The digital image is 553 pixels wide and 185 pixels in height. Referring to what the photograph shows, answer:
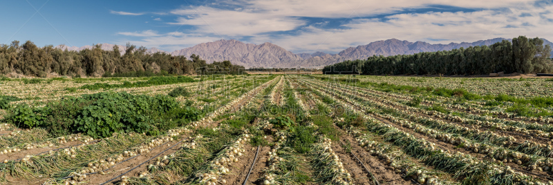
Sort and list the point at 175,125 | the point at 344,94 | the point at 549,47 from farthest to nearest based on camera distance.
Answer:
the point at 549,47 > the point at 344,94 > the point at 175,125

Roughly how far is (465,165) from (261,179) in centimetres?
454

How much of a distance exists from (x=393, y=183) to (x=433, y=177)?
0.91 metres

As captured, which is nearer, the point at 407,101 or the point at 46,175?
the point at 46,175

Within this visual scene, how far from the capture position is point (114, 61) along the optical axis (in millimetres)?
62406

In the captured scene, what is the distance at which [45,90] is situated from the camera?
23125 mm

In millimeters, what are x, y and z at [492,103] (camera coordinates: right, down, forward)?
(11302, 597, 13867)

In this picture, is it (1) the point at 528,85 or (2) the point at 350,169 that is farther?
(1) the point at 528,85

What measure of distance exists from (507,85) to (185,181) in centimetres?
3358

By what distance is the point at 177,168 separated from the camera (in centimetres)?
623

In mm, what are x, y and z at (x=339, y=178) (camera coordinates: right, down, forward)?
(1339, 1842, 5672)

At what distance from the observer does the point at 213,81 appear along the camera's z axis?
144 ft

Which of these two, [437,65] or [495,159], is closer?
[495,159]

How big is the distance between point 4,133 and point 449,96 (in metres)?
22.6

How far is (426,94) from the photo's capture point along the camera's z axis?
19344mm

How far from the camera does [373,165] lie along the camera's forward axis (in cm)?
661

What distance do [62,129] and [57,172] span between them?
3.08 metres

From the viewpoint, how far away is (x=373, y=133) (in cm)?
941

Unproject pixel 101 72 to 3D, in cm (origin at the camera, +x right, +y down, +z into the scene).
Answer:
(-3878, -436, 5866)

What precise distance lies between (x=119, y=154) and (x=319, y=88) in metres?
24.6

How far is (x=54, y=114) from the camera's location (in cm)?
853

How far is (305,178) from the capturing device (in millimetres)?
5895

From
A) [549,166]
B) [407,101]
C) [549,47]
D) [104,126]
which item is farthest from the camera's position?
[549,47]
